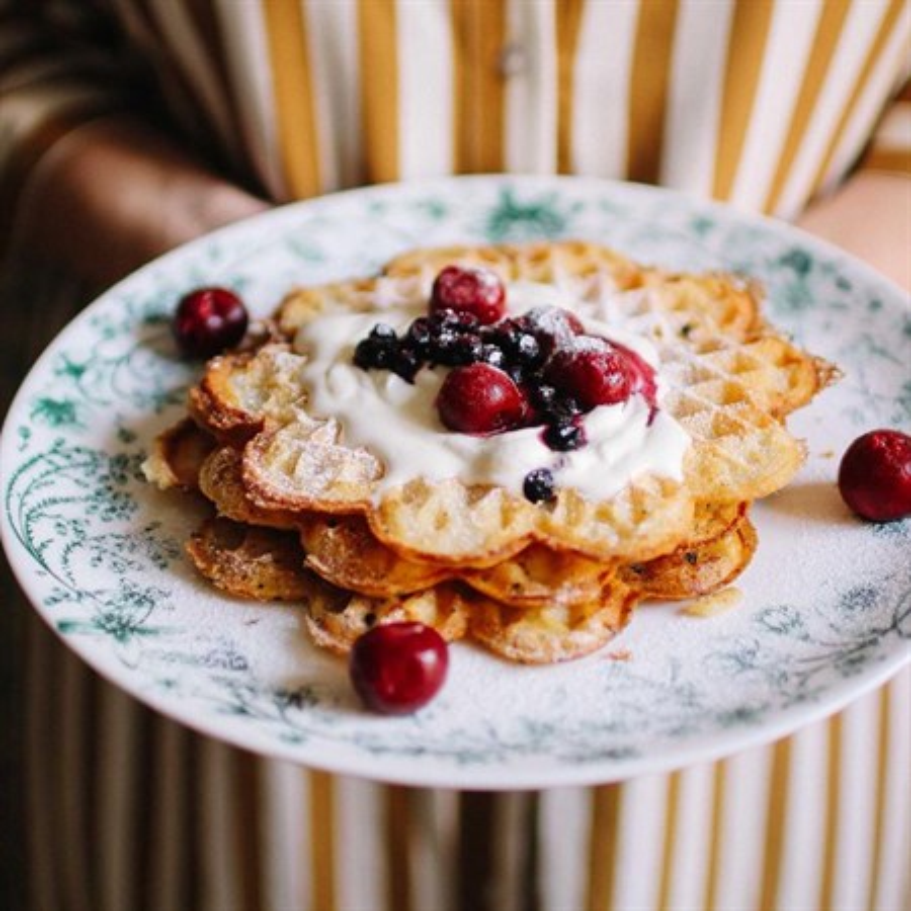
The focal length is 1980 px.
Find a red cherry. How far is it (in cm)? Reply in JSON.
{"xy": [399, 667], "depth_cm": 44.5}
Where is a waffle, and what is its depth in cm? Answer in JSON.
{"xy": [492, 533], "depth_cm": 46.9}
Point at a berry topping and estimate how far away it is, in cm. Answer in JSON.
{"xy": [509, 363], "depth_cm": 50.4}
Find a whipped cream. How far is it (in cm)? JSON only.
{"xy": [468, 456], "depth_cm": 48.7}
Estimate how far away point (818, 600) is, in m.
0.478
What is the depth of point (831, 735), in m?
0.525
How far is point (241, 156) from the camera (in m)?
0.644
